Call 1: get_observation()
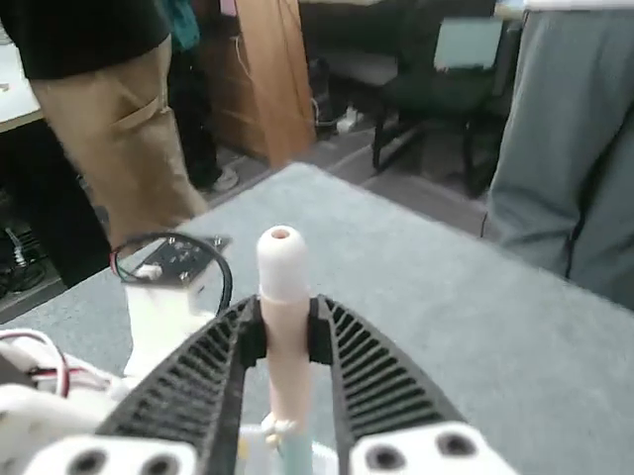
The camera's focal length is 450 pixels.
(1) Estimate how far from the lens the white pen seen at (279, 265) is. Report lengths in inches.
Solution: 4.4 inches
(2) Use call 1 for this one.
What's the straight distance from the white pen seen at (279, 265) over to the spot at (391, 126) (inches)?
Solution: 72.9 inches
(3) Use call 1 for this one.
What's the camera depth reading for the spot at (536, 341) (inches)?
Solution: 17.4 inches
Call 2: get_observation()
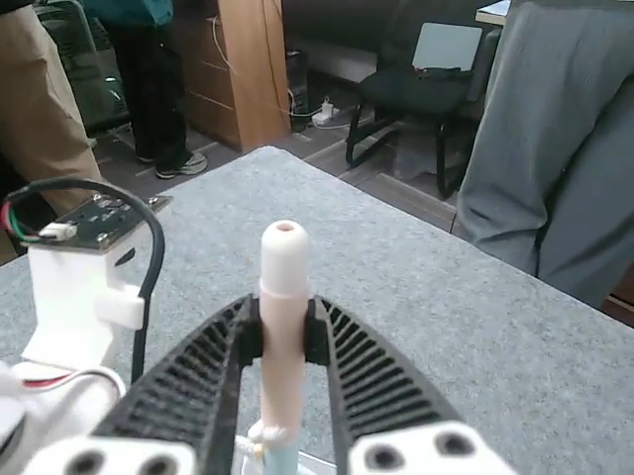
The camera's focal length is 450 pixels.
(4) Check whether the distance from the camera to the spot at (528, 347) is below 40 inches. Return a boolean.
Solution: true
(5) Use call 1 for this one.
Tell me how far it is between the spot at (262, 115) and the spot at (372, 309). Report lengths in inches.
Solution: 56.1 inches
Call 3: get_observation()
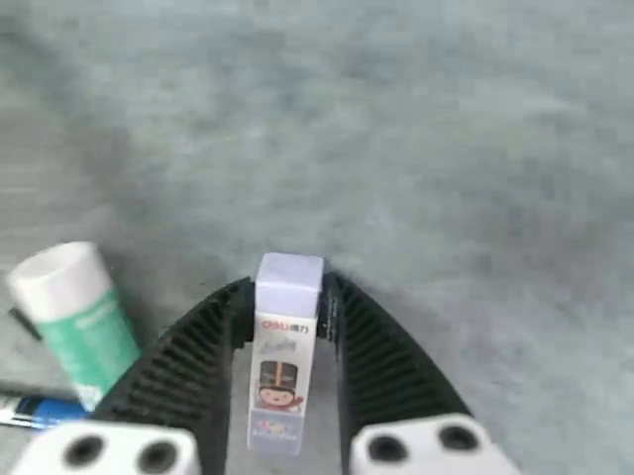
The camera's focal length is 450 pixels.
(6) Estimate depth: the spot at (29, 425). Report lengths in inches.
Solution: 5.8 inches
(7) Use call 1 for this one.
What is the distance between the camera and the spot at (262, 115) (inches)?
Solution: 70.4 inches
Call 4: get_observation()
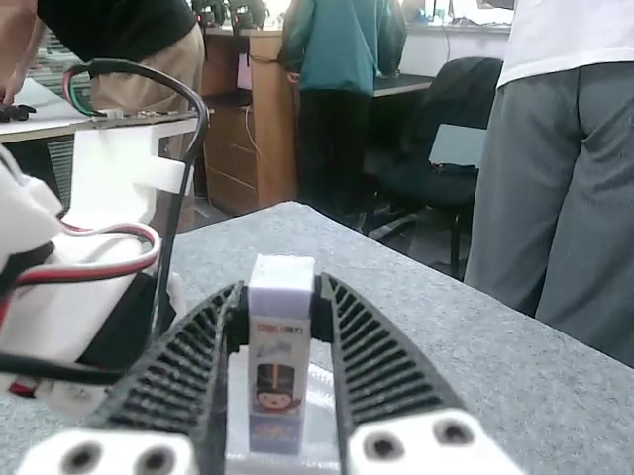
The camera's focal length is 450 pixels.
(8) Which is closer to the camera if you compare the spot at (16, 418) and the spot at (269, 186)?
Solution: the spot at (16, 418)
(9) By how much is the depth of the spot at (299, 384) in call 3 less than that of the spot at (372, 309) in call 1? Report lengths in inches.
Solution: 14.7 inches
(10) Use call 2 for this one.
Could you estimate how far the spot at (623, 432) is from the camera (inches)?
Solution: 14.1 inches
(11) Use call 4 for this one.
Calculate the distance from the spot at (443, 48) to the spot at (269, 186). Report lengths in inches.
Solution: 37.6 inches
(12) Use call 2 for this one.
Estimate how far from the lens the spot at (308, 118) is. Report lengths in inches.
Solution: 81.3 inches
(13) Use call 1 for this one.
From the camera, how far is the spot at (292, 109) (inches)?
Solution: 74.0 inches
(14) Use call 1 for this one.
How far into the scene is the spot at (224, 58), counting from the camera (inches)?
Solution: 69.1 inches
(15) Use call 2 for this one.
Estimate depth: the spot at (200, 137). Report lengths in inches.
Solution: 78.4 inches
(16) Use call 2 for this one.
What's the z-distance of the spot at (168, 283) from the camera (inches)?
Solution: 19.6 inches
